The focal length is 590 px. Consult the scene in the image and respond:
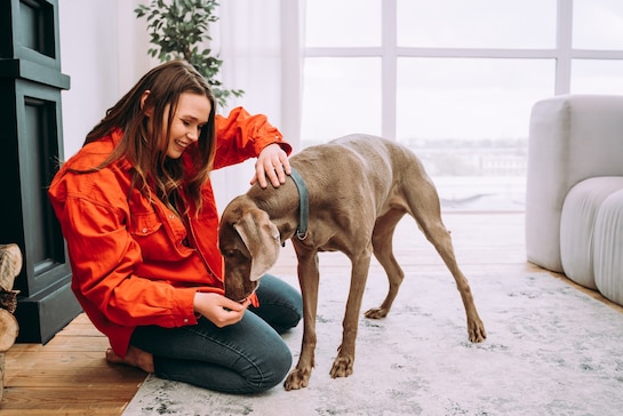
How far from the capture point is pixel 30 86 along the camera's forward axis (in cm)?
220

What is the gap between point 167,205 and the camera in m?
1.77

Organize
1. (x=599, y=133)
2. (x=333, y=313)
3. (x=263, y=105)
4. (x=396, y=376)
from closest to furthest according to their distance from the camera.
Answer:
(x=396, y=376) → (x=333, y=313) → (x=599, y=133) → (x=263, y=105)

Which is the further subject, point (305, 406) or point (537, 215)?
point (537, 215)

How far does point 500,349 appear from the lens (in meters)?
2.11

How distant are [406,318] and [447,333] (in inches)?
8.8

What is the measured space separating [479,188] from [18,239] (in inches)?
201

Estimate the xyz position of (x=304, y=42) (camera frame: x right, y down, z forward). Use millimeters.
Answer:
(-58, -1394, 5044)

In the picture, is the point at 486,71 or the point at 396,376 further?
the point at 486,71

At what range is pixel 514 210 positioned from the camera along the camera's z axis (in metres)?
5.79

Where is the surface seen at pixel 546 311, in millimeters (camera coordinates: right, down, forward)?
(1005, 442, 2531)

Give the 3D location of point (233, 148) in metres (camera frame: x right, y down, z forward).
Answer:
(-0.27, -0.21, 2.07)

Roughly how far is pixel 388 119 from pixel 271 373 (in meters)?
4.18

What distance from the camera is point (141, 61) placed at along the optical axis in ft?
15.8

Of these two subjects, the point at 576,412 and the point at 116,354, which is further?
the point at 116,354

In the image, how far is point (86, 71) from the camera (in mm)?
3535

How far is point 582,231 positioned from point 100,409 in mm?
2353

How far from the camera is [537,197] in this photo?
3.32m

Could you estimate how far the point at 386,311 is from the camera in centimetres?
249

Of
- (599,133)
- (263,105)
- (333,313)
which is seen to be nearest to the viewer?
(333,313)

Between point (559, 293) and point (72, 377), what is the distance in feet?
7.04

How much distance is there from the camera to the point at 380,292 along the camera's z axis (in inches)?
113

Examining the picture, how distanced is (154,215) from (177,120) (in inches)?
11.2
